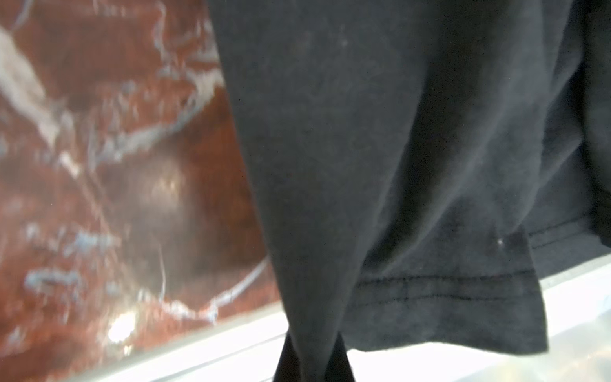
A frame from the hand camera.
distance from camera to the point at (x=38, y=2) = 2.7 inches
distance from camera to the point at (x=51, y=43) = 2.9 inches
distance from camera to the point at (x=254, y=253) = 4.7 inches
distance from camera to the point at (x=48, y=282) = 4.1 inches
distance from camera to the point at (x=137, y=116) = 3.4 inches
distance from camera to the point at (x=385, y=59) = 2.8 inches
